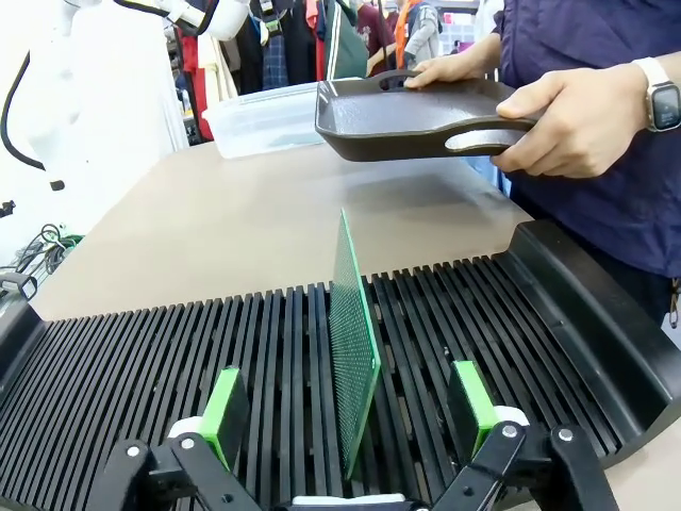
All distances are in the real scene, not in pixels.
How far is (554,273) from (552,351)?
5.5cm

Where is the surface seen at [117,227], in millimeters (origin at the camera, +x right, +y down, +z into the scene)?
(-336, -55, 509)

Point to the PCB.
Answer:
(351, 341)

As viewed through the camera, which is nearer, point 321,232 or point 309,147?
point 321,232

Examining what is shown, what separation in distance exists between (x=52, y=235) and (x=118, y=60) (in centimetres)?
124.1

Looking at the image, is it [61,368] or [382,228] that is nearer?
[61,368]

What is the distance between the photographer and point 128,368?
0.726ft

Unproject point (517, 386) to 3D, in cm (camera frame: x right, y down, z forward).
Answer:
(9.3, 6.5, 18.1)

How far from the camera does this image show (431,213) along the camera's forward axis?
40.1cm

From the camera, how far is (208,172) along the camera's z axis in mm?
670

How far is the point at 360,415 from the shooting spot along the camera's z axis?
0.466 ft

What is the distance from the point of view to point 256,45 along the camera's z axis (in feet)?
5.458

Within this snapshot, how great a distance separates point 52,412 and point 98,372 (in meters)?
0.046

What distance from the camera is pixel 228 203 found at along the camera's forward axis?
20.09 inches

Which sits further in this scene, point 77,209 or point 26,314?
point 77,209

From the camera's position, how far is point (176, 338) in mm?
245

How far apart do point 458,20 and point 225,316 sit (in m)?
9.570

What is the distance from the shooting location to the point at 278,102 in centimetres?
65.0
